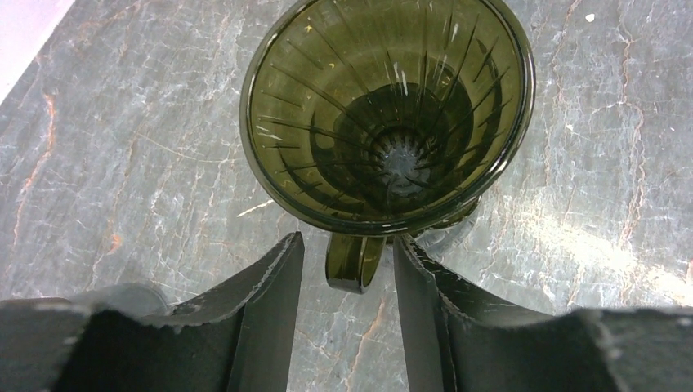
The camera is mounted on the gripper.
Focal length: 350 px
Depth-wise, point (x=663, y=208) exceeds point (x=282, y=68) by 74 mm.
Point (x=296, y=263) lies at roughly 129 mm from the camera.
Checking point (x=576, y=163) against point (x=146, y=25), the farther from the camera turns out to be point (x=146, y=25).
